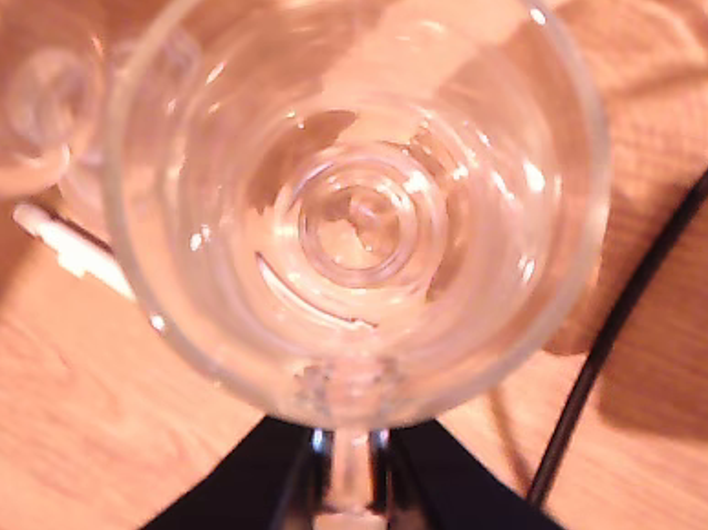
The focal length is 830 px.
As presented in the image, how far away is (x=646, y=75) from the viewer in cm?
20.8

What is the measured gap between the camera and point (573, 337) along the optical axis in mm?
218

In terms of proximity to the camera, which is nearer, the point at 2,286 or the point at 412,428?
the point at 412,428

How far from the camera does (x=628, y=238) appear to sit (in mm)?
212

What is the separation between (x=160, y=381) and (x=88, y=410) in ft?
0.094

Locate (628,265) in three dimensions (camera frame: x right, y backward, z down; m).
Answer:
(0.069, -0.212, 0.000)

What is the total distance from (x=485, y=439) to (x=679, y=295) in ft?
0.206

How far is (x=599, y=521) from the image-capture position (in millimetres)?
219

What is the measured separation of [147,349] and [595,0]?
16.4 cm

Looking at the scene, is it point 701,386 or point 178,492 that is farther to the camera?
point 178,492

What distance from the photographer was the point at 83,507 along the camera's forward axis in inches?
10.68

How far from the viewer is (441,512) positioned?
0.090 meters

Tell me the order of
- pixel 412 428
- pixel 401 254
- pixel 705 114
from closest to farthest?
1. pixel 412 428
2. pixel 401 254
3. pixel 705 114

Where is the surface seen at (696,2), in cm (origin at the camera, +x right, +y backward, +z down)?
(8.3, -20.3, -6.4)

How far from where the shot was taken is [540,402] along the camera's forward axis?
0.728 ft

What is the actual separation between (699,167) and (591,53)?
3.9cm

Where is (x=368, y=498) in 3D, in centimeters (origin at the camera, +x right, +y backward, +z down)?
(0.2, -11.5, 3.2)

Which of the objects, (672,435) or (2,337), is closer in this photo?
(672,435)

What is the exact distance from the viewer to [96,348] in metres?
0.266

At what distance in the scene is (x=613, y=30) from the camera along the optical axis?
20.9 centimetres

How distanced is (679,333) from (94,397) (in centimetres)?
17.5

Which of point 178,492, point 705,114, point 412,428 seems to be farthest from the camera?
point 178,492

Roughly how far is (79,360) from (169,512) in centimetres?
19.0
